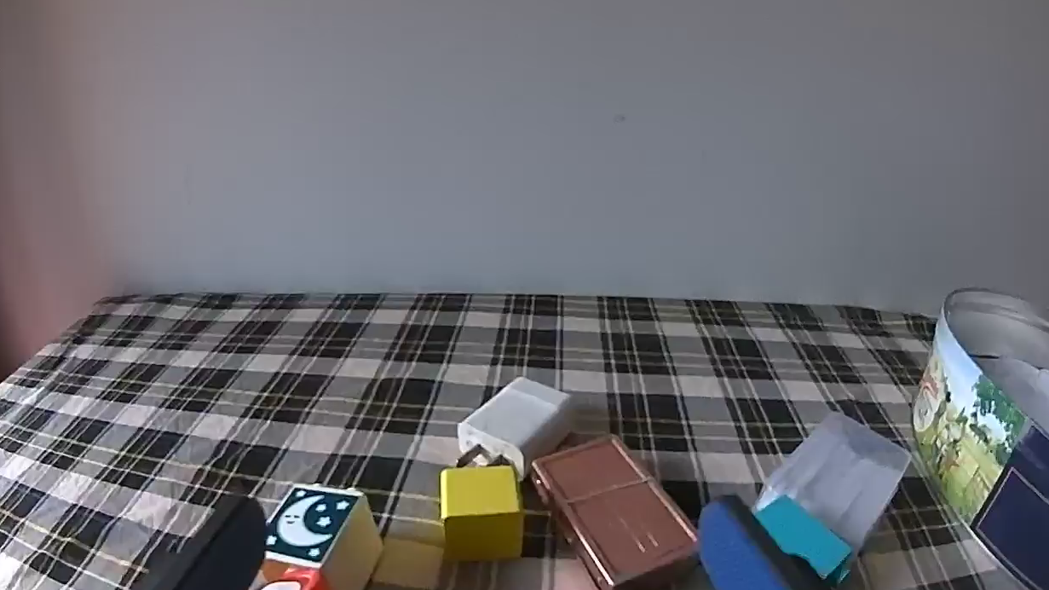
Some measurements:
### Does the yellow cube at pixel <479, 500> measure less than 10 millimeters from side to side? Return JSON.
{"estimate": false}

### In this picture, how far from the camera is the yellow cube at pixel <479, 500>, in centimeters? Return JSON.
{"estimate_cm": 18.4}

